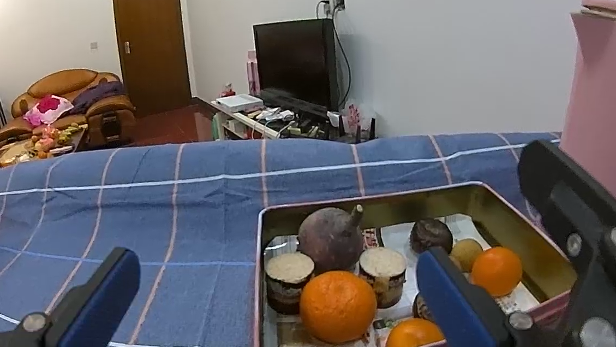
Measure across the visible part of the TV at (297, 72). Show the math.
Physical span ≈ 48.3 cm
Opposite edges: (293, 20), (300, 109)
Span in pixels = √((300 − 293)² + (109 − 20)²) = 89 px
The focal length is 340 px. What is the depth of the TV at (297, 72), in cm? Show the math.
Depth = focal length × physical span / span in pixels = 340 × 48.3 / 89 = 184.5 cm
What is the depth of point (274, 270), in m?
0.213
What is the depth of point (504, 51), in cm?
86.6
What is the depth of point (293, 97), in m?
1.858
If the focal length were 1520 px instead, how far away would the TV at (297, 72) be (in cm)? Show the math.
Depth = focal length × physical span / span in pixels = 1520 × 48.3 / 89 = 824.9 cm
